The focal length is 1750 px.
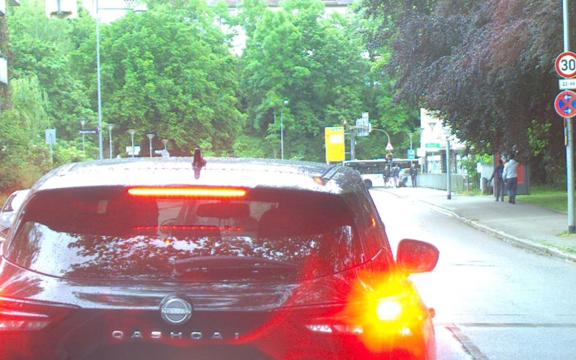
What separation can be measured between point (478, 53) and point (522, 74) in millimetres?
2900

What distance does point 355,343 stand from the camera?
227 inches

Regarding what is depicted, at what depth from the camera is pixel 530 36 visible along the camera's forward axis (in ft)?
167

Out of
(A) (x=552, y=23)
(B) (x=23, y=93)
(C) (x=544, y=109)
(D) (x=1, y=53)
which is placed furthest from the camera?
(B) (x=23, y=93)

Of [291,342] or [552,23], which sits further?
[552,23]

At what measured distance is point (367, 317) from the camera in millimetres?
5754

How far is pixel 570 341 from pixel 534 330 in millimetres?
1042

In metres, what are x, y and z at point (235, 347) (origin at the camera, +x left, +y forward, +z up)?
(0.17, 5.76, -0.55)

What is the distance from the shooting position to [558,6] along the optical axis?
145 ft

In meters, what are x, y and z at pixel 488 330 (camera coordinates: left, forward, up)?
(-2.04, 17.82, -1.52)

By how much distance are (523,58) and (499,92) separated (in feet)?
13.1

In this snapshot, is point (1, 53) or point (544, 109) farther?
point (1, 53)

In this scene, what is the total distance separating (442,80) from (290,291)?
51203 millimetres

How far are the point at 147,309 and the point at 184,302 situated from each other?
0.41ft

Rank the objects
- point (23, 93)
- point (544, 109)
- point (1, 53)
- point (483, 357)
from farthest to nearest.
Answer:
point (23, 93) → point (1, 53) → point (544, 109) → point (483, 357)

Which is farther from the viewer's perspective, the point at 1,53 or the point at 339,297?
the point at 1,53

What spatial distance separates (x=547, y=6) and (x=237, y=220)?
130 ft

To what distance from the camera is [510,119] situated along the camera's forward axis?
5861cm

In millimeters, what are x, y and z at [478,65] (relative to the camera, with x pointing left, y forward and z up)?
(-5968, 54875, 3579)

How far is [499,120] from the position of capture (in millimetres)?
60114

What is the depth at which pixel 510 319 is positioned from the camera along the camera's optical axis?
62.7ft

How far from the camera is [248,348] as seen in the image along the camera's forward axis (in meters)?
5.78

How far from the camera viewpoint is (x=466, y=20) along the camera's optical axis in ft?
193
